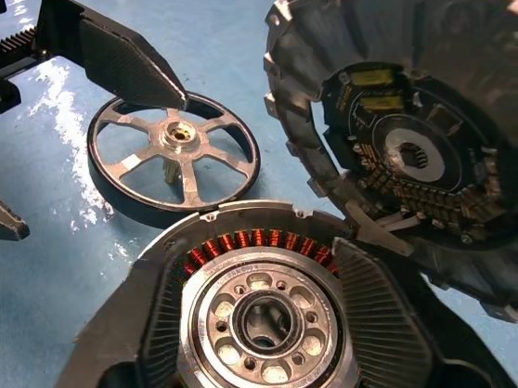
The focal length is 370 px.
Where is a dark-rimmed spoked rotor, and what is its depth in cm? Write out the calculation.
Location: (179, 140)
Opposite edges: (90, 166), (258, 154)
Size in pixels = sqrt((258 - 90)^2 + (166 - 154)^2) = 168 px
True size ≈ 8.3 cm
Depth = focal length * true size / size in pixels = 370 * 8.3 / 168 = 18.3 cm
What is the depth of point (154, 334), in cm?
6.9
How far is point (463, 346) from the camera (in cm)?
6.3
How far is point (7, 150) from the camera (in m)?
0.223
